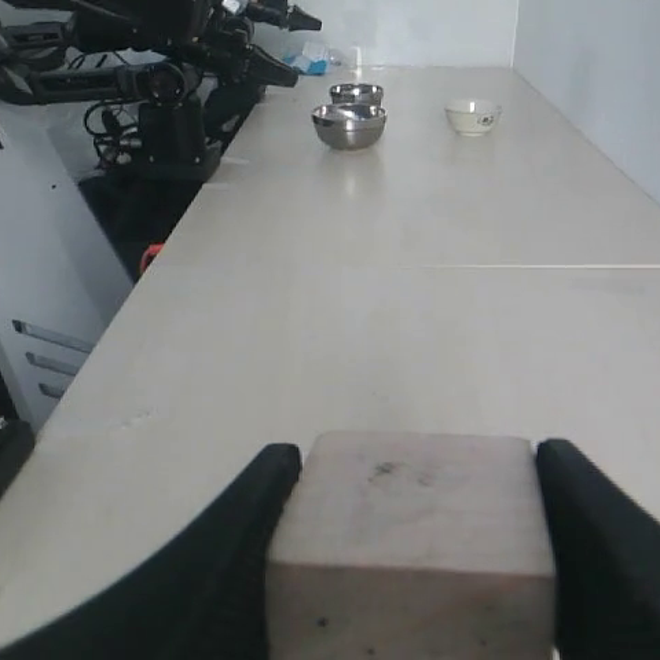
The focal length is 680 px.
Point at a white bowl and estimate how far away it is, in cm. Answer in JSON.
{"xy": [470, 117], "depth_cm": 131.0}
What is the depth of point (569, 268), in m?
0.813
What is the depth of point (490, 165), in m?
1.156
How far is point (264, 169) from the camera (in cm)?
111.3
